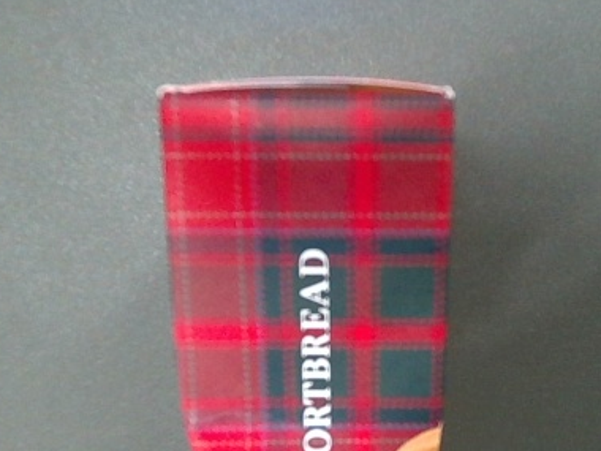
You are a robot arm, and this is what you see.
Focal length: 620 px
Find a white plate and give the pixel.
I can't see the white plate here.

